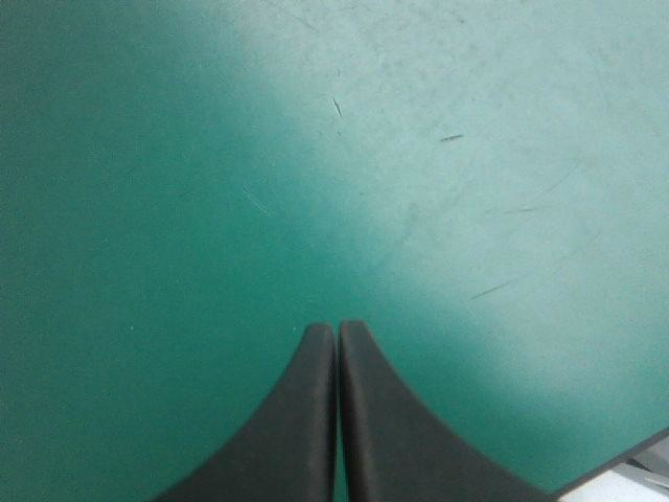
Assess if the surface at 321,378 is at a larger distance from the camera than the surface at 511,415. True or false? False
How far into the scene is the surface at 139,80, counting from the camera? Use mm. Roughly 249mm.
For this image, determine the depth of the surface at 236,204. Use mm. 226mm, roughly.
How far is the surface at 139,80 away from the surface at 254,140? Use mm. Approximately 69mm.
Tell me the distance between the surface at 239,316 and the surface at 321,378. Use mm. Roughly 132mm.
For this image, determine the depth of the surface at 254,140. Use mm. That's 229mm.
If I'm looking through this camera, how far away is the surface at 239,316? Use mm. I'd estimate 216mm.
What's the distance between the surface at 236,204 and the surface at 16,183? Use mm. approx 117mm
